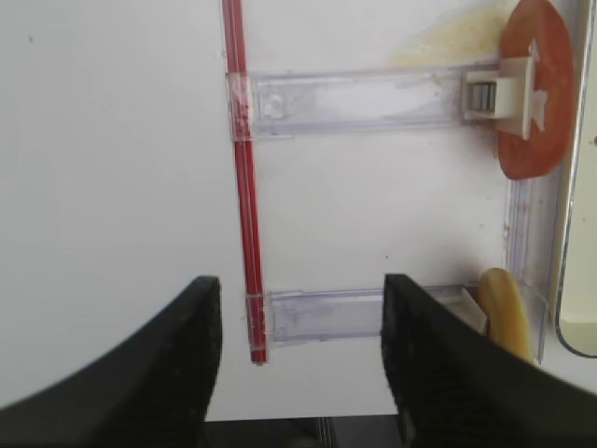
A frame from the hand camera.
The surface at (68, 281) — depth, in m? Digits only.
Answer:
0.297
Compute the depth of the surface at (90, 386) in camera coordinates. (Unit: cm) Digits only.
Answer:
6.8
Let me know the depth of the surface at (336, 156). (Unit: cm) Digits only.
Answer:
27.5
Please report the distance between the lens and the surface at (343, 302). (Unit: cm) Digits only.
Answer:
30.2
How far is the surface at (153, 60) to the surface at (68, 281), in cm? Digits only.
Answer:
15.2
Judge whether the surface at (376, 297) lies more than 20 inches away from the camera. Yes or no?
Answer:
no
